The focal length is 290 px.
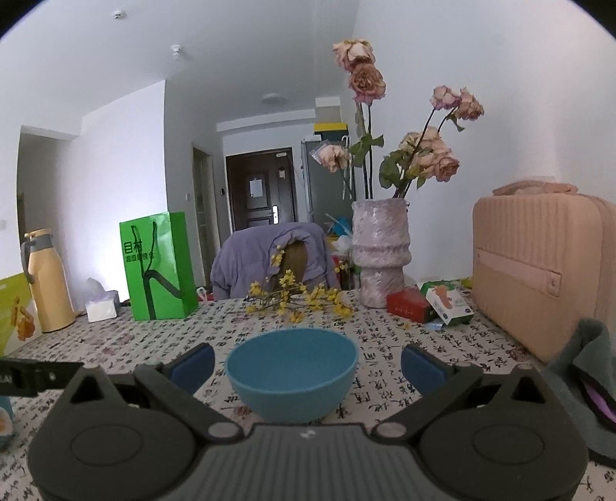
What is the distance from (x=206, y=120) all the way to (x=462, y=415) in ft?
16.426

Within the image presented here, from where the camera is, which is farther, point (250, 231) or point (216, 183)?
point (216, 183)

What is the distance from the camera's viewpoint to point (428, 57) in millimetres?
814

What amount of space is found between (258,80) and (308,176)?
4.966 ft

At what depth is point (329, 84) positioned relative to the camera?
3210 mm

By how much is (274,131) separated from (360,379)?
527.9 centimetres

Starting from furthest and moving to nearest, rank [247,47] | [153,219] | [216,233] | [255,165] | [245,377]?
[255,165]
[216,233]
[247,47]
[153,219]
[245,377]

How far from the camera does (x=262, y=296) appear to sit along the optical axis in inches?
28.14

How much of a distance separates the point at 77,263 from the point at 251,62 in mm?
3402

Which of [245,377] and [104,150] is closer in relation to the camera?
[245,377]

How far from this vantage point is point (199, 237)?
12.437ft

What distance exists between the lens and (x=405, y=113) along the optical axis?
4.095 feet

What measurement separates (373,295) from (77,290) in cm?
415.2

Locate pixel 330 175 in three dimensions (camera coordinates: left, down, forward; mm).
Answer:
(-256, -1213, 3241)

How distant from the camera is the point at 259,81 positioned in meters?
3.068

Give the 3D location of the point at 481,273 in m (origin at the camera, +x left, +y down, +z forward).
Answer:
(-0.352, -0.011, 0.508)

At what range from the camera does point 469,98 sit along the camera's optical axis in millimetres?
514

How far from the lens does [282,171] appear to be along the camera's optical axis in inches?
197.56

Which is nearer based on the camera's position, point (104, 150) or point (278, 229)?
point (278, 229)

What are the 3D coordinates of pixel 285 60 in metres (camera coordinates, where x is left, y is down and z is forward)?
(0.264, -2.493, 2.581)

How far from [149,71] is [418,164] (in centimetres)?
329.2

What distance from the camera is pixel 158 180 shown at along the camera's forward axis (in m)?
2.760

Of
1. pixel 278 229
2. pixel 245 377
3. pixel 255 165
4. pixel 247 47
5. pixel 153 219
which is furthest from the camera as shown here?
pixel 255 165
